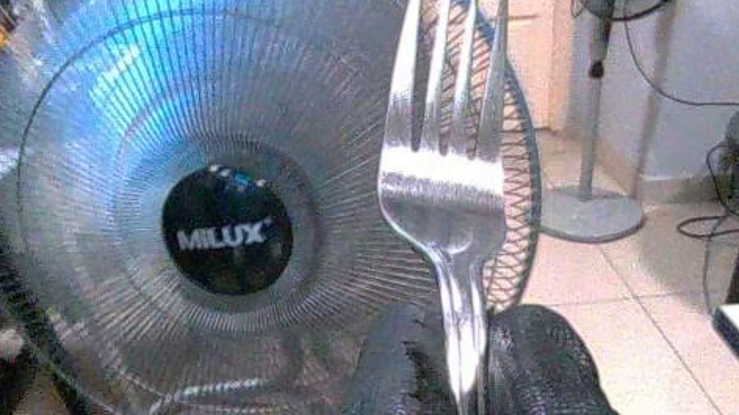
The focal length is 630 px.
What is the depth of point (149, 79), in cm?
36.0
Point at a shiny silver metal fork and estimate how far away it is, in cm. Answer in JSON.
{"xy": [439, 188], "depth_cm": 11.9}
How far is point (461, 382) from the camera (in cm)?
8.8
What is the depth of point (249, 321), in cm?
42.0
